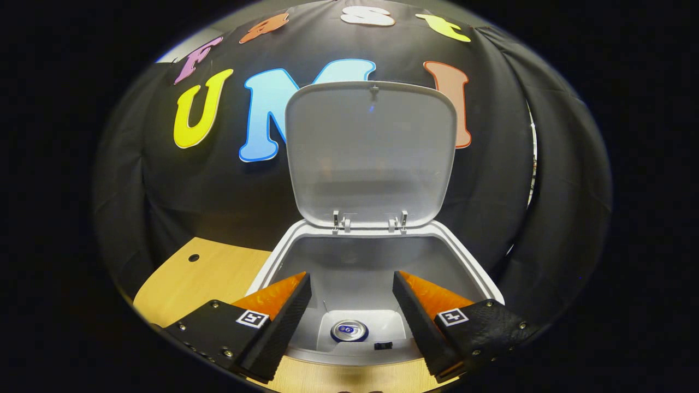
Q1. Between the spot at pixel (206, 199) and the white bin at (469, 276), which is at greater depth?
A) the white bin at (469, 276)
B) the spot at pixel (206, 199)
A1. B) the spot at pixel (206, 199)

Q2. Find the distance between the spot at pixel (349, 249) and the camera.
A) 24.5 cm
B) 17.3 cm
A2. A) 24.5 cm

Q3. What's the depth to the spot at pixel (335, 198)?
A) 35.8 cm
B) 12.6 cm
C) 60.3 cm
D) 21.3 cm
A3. D) 21.3 cm

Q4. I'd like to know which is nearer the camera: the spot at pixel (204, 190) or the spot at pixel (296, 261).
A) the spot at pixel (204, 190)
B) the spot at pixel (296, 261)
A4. B) the spot at pixel (296, 261)

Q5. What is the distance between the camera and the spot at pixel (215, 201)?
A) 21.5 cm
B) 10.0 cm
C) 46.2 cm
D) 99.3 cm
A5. C) 46.2 cm

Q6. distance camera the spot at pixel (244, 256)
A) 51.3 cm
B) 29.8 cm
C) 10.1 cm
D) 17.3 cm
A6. A) 51.3 cm

